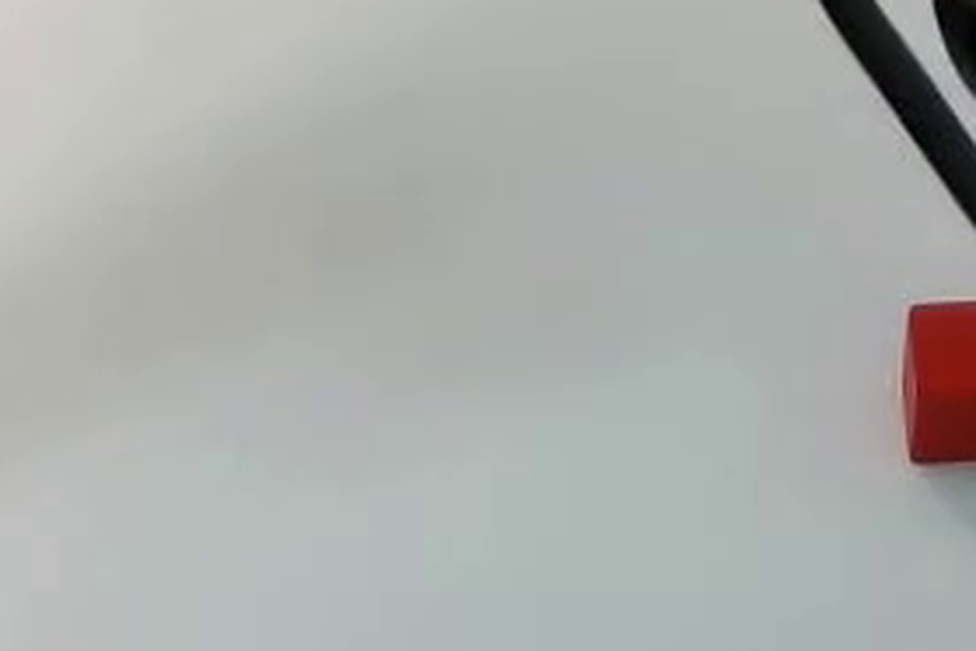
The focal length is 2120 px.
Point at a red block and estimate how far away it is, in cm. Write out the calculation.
Pixel: (963, 383)
Edges: (967, 302), (967, 460)
Size in pixels = 460 - 302 = 158 px
Actual size ~ 4.0 cm
Distance from the camera = focal length * actual size / size in pixels = 2120 * 4.0 / 158 = 53.7 cm
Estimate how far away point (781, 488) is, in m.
0.554
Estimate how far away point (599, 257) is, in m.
0.607
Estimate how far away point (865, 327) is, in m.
0.582
